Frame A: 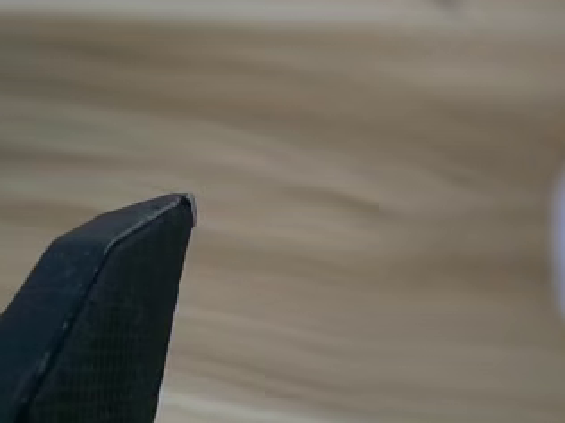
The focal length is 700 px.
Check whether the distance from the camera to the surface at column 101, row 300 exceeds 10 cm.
No.
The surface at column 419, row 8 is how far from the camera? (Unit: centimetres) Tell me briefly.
Maybe 23.8 cm.
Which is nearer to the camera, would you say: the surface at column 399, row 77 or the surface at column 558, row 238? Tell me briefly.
The surface at column 558, row 238 is nearer the lens.
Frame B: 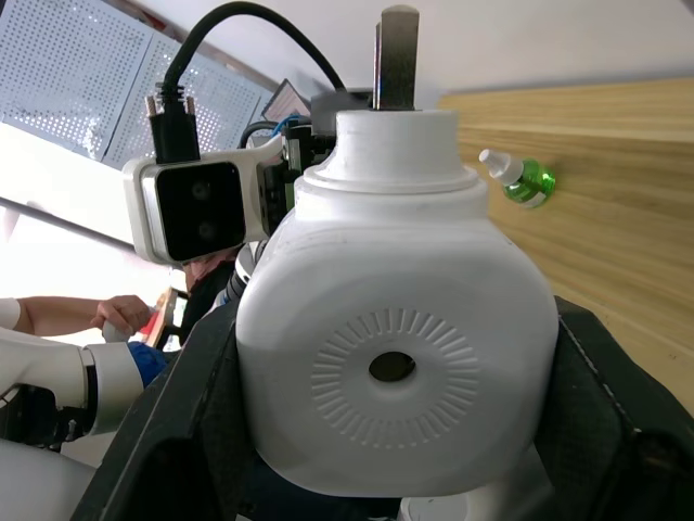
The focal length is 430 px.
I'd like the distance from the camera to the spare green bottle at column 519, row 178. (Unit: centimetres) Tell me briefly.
Close to 40.2 cm.
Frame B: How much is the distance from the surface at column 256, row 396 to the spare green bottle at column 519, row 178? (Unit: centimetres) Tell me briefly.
Roughly 38.8 cm.
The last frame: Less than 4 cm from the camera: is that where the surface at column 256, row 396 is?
No.
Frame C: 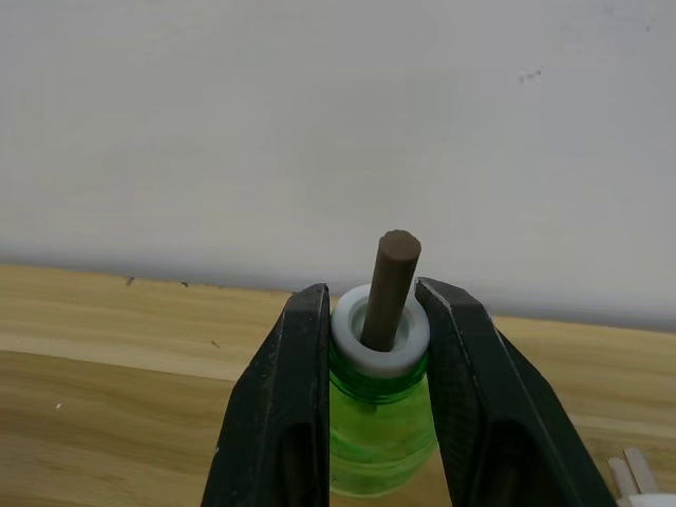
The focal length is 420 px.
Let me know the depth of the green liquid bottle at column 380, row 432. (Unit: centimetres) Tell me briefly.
Around 9.2 cm.
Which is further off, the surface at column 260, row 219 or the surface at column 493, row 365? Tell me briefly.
The surface at column 260, row 219 is more distant.
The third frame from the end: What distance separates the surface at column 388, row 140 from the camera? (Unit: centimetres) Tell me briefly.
Estimated at 23.0 cm.
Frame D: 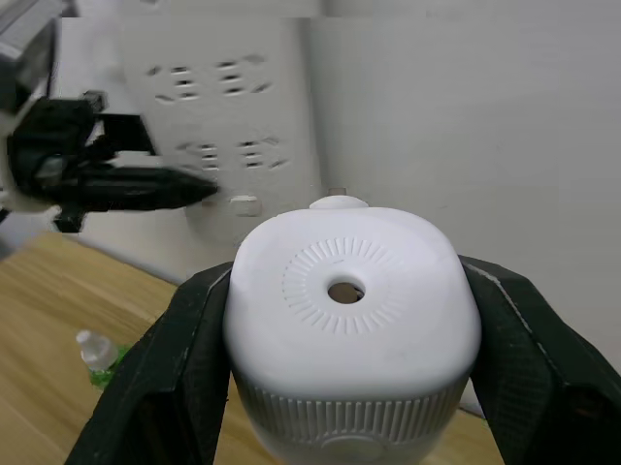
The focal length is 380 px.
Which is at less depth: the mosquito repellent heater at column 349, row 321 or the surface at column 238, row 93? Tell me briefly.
Looks like the mosquito repellent heater at column 349, row 321.
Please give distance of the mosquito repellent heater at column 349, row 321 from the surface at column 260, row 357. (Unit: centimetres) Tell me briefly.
Around 1.9 cm.
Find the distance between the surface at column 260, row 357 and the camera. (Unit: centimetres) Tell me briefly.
The camera is 7.1 cm from the surface at column 260, row 357.
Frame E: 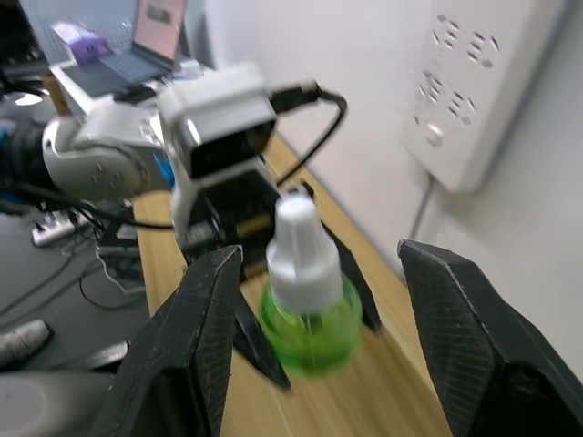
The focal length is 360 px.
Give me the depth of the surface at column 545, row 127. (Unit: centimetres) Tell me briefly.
I'd estimate 21.8 cm.
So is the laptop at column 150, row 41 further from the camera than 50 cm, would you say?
Yes.
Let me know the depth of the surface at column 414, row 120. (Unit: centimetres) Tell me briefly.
That's 29.5 cm.
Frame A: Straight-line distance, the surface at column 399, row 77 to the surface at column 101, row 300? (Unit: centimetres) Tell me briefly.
Best guess: 17.9 cm.
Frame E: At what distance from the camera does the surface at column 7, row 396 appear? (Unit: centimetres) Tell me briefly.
It's roughly 34.4 cm from the lens.
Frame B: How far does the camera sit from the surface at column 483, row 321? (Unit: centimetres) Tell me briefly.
I'd estimate 7.0 cm.
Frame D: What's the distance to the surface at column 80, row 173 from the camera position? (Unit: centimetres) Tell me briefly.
The depth is 20.1 cm.
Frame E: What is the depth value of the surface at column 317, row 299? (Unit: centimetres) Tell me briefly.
About 13.2 cm.
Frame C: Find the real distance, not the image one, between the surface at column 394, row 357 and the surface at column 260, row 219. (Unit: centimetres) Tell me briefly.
They're about 19.0 cm apart.
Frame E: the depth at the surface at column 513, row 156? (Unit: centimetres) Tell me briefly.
Approximately 24.9 cm.
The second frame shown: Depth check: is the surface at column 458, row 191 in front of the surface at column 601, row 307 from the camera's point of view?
Yes.
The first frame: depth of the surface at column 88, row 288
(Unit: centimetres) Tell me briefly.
7.2 cm.
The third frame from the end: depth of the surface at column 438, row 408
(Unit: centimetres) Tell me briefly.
I'd say 8.0 cm.
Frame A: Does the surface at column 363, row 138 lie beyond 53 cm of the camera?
No.
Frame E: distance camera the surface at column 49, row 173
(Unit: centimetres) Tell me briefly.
The surface at column 49, row 173 sits about 25.2 cm away.
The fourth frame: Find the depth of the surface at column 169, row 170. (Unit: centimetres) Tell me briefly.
Somewhere near 21.5 cm.
